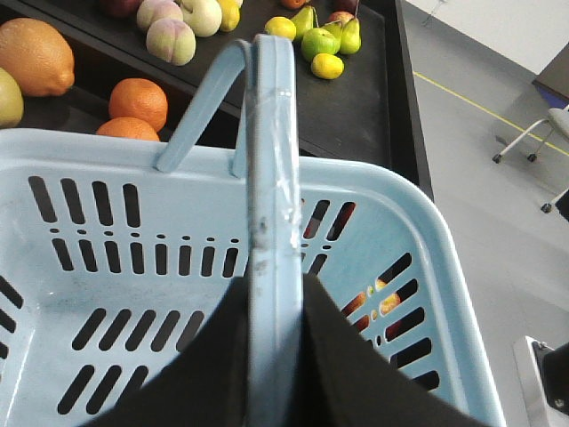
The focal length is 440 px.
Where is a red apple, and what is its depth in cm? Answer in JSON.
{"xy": [340, 15], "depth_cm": 114.9}
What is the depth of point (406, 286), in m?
0.27
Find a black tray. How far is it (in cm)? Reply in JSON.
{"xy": [360, 116], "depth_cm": 93.8}
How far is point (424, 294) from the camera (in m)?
0.24
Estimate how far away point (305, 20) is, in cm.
101.7
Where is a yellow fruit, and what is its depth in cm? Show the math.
Pixel: (36, 53)
Endpoints: (37, 20), (37, 95)
Span in the image = 95 - 20 = 75 px
True span: about 8.9 cm
Depth = focal length * true span / span in the image = 440 * 8.9 / 75 = 52.2 cm
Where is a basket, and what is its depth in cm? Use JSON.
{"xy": [123, 251], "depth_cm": 30.6}
